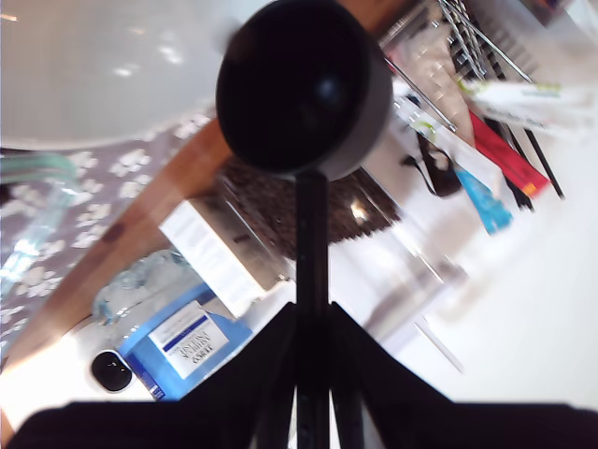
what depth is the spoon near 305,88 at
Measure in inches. About 5.3 inches
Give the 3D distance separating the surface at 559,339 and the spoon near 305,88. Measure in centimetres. About 55.7 centimetres
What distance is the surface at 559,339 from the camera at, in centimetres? About 54.6 centimetres
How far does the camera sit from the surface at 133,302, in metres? About 0.537 metres
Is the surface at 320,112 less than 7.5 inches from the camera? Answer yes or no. Yes
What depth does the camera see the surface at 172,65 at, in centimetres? About 13.1 centimetres
